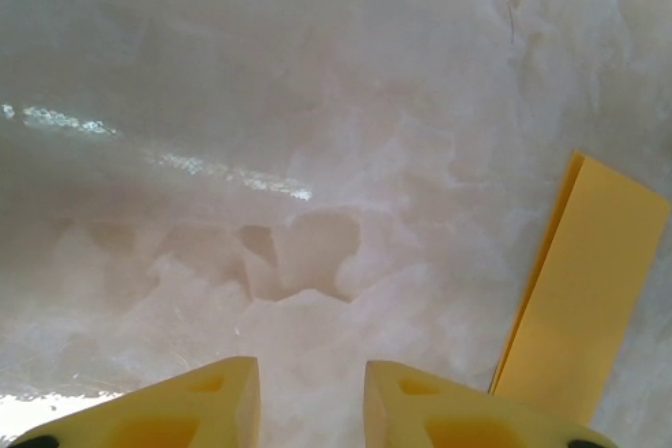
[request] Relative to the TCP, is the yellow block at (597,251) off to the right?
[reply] Yes
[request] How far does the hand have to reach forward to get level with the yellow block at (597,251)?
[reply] 138 millimetres
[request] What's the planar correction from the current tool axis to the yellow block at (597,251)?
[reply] Right by 130 millimetres; down by 61 millimetres
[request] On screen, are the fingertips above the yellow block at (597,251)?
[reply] No
